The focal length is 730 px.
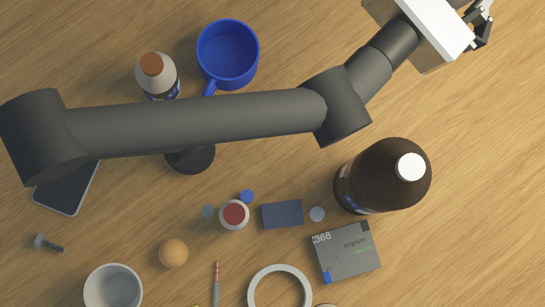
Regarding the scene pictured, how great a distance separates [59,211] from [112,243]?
0.090m

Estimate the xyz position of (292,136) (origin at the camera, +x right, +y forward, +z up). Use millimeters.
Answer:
(30, 1110, 25)

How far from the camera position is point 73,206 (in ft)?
3.514

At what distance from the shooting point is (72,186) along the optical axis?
1074mm

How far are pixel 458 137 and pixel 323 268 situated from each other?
291 millimetres

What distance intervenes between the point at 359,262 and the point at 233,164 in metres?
0.237

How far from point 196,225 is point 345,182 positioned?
24.6cm

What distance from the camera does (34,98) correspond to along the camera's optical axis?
1.906 ft

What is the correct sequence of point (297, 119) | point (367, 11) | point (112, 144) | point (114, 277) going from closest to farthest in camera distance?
1. point (112, 144)
2. point (297, 119)
3. point (367, 11)
4. point (114, 277)

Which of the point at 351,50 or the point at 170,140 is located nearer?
the point at 170,140

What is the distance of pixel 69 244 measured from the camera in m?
1.073

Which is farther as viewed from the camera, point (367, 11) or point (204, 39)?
point (204, 39)

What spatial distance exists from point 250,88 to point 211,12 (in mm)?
132

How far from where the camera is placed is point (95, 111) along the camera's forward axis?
1.990 feet

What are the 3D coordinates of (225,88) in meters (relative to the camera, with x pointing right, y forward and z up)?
(-0.070, 1.094, 0.097)

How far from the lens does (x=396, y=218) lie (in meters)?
1.104

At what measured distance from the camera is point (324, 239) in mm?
1068

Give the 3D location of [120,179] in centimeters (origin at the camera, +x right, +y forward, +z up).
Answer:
(-22.7, 108.8, -3.8)

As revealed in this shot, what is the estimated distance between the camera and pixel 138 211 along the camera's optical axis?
3.556 ft

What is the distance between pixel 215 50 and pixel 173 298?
37.6 centimetres

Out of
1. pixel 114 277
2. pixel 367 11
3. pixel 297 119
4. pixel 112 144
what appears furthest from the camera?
pixel 114 277

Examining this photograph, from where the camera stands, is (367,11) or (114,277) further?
(114,277)

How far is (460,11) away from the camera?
1.147 metres
